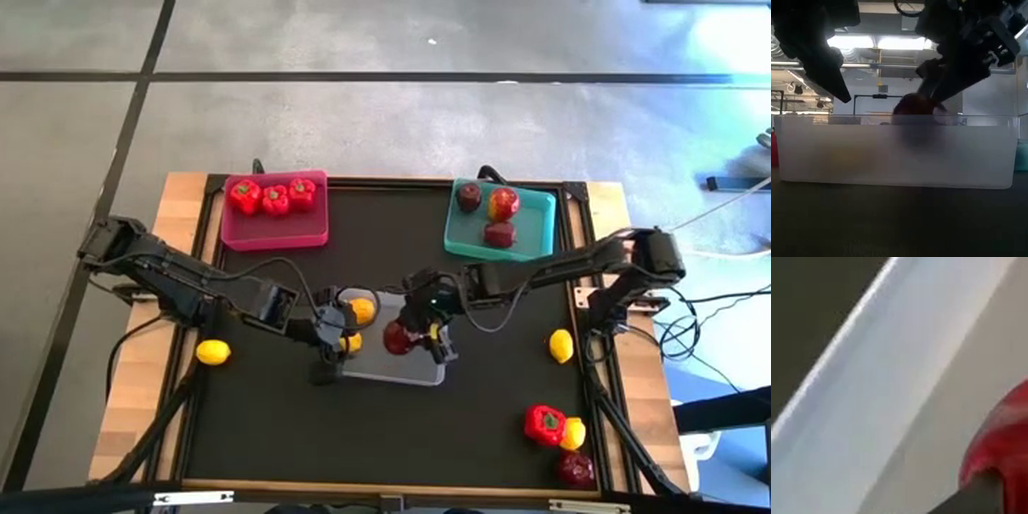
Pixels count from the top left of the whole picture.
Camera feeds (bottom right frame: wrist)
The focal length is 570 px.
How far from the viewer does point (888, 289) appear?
17.2 centimetres

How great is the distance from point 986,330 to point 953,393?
0.029m

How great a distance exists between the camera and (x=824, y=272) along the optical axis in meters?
0.255

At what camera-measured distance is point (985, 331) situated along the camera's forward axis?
0.226m

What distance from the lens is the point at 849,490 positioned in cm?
19.9

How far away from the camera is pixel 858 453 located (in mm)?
194

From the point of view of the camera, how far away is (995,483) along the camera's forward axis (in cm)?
9.7

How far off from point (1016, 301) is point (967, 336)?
0.97 inches

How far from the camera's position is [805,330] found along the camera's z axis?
0.247 metres

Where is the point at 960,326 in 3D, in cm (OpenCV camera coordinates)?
(2.3, -2.2, 22.0)

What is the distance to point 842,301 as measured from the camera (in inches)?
9.75

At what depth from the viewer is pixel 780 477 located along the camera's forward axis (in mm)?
164

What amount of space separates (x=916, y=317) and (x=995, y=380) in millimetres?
46

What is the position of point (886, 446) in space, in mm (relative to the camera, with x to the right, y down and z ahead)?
(-4, 21, 209)

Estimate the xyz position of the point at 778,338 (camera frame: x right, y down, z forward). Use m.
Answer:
(-0.044, -0.018, 0.249)
